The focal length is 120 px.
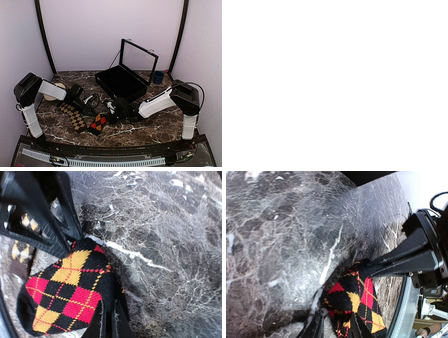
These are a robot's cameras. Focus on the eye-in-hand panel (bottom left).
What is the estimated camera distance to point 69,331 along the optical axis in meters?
0.101

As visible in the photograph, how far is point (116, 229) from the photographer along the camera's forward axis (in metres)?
0.116

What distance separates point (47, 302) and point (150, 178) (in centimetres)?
18.5

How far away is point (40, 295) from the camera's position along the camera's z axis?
4.63 inches

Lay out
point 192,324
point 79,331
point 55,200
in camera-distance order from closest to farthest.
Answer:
point 192,324 < point 79,331 < point 55,200

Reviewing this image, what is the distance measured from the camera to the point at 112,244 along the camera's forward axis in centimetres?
11.4

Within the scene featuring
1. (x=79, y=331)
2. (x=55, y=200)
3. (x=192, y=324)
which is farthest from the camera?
(x=55, y=200)

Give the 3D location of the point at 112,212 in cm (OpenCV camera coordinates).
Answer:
(0.5, -4.4, 12.2)

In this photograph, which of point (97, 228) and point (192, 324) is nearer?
point (192, 324)

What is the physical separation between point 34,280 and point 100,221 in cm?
10.5

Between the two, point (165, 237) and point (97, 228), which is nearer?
point (165, 237)

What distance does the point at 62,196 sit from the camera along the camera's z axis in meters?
0.100

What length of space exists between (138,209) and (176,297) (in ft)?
0.294

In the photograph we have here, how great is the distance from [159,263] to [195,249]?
36 millimetres

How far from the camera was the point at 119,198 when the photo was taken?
0.405 feet

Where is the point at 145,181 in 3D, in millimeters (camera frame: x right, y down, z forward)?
(44, -85, 117)

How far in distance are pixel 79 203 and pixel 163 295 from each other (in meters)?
0.141

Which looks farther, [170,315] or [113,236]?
[113,236]

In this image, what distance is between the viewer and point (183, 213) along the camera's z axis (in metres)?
0.095

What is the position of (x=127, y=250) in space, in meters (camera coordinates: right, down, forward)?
(0.018, -0.003, 0.108)

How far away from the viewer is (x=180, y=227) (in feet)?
0.309

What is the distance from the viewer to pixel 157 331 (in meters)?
0.082

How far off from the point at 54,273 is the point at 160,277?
0.106 meters
